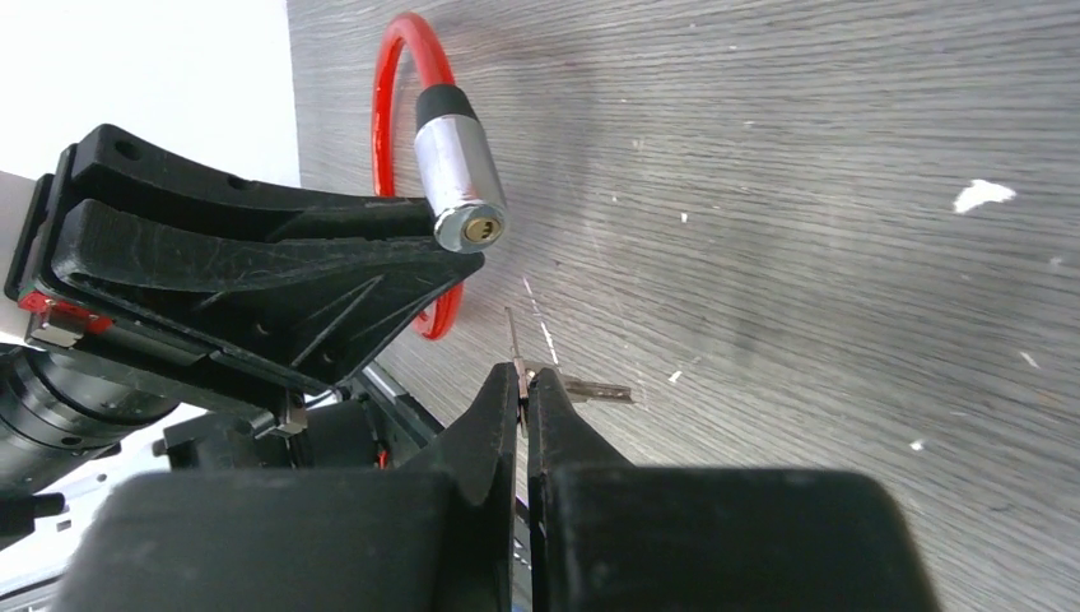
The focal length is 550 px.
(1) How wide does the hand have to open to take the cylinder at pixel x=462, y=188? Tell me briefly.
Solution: The cylinder at pixel x=462, y=188: about 2.4 cm.
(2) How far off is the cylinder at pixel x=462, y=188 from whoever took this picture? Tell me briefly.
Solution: It's roughly 16.5 cm from the lens.
